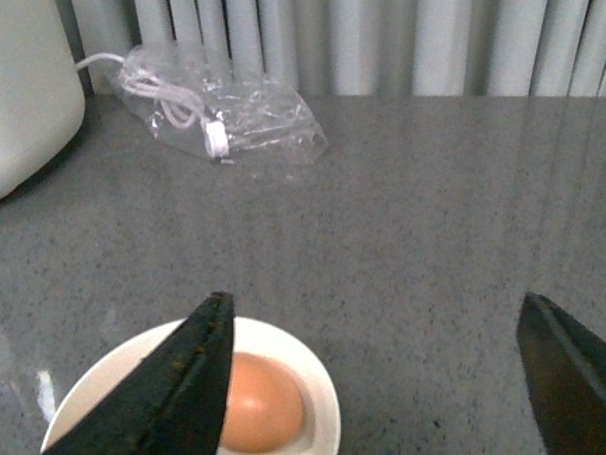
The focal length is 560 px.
Tell me which way, left or right, the TCP should go for the egg near 260,404.
[1] left
[2] right
Answer: 1
teleop check: sideways distance from claw to the bowl near 320,390?
Answer: 1.0 cm left.
Measured only along the gripper's pointing direction, how far away from the fingertips is the bowl near 320,390?
[1] 3.9 cm
[2] 5.9 cm
[3] 8.8 cm
Answer: 3
How far to go forward till I'm level with the egg near 260,404?
[1] 8.3 cm
[2] 4.3 cm
[3] 2.2 cm
[4] 1.2 cm
Answer: 1
